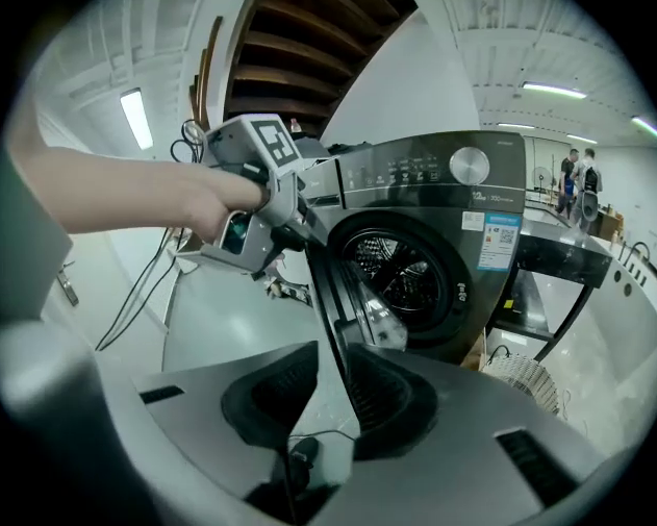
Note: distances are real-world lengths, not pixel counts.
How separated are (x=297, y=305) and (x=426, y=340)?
3.496 feet

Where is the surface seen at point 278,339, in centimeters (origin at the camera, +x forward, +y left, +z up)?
(109.7, 37.8, -57.2)

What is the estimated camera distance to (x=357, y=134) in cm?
150.4

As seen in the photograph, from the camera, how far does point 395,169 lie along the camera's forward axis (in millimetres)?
273

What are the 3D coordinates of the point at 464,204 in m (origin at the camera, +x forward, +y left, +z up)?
(0.215, -0.238, 0.103)

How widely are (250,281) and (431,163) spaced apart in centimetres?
209.5

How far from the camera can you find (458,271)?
0.28m

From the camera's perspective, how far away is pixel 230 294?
182.7cm

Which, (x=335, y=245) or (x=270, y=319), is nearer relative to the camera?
(x=335, y=245)

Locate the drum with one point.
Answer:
[396,272]

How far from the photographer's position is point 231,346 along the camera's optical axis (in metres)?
1.16

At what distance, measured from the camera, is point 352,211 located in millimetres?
397

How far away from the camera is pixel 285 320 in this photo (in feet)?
4.01

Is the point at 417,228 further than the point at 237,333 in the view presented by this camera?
No

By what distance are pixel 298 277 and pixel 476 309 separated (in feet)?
3.05

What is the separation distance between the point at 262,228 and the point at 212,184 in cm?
5.8

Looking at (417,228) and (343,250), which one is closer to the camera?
(417,228)

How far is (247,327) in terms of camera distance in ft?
4.23
